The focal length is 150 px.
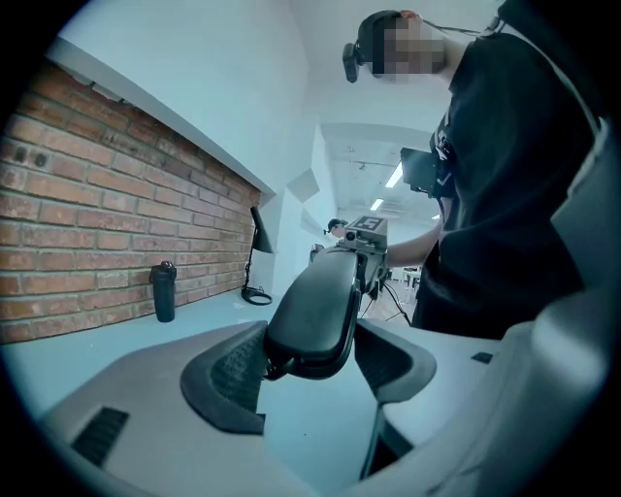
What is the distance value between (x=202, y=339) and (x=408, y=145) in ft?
5.597

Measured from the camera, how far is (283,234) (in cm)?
100.8

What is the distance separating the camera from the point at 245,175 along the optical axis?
686mm

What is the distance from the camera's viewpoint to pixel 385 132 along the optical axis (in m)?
0.982

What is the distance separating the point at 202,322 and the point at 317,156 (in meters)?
1.224

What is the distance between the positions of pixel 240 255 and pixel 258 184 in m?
0.446

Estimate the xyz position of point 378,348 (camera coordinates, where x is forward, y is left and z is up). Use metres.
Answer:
(0.079, -0.044, -0.065)

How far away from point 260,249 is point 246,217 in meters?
0.312

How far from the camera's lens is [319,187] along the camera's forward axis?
4.018ft

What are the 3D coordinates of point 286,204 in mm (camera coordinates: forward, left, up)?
(991, 162, 303)

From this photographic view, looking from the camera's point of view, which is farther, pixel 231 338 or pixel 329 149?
pixel 329 149

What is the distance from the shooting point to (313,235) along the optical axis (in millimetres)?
2957

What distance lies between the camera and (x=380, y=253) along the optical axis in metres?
0.247

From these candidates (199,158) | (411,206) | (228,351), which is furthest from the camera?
(411,206)

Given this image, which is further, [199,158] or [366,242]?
[199,158]

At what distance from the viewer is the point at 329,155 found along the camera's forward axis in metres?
2.758

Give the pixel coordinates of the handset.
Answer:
(315, 312)

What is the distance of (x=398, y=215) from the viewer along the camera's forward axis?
4.208 meters
